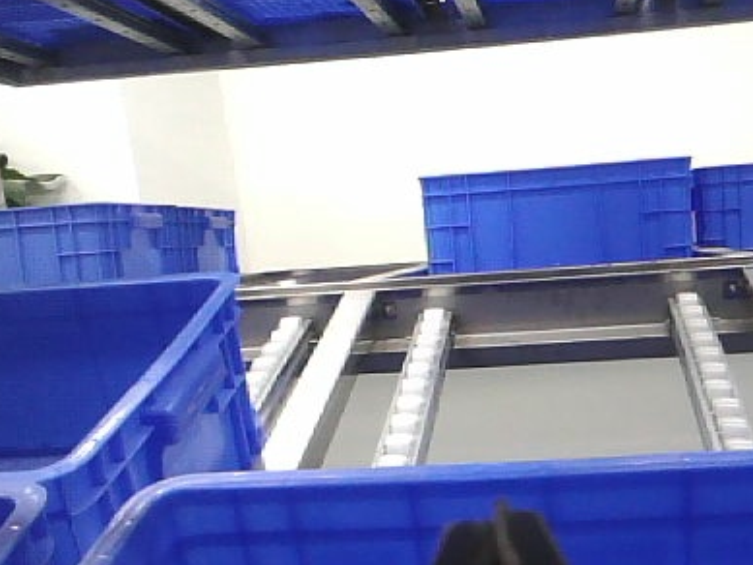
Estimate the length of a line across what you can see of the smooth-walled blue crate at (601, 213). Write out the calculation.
Real size: about 39.0 cm
Opposite edges: (426, 227), (689, 206)
Apparent size = sqrt((689 - 426)^2 + (227 - 206)^2) = 264 px
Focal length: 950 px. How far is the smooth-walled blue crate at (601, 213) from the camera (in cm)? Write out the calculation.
Depth = focal length * real size / apparent size = 950 * 39.0 / 264 = 140.3 cm
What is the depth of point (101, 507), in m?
0.552
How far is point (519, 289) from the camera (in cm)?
110.1
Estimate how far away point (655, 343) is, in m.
1.084
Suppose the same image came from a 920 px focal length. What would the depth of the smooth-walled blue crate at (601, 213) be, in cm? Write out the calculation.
Depth = focal length * real size / apparent size = 920 * 39.0 / 264 = 135.9 cm
